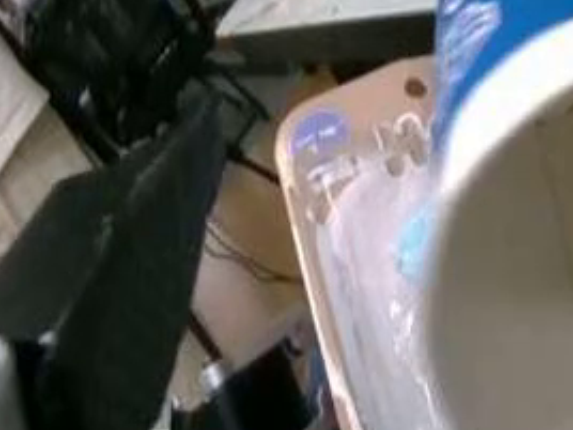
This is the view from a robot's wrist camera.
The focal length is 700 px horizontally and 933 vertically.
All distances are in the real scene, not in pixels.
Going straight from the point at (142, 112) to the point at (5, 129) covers 5.9 feet.
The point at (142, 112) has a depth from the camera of 10.0 feet.
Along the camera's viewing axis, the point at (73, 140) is 4.4 feet out.
